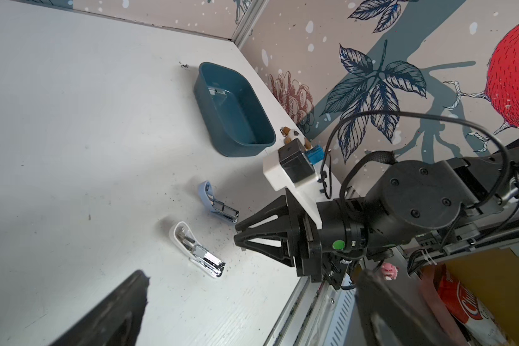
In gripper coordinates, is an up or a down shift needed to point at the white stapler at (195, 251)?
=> down
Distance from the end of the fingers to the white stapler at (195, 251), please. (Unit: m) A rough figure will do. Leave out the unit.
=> 0.26
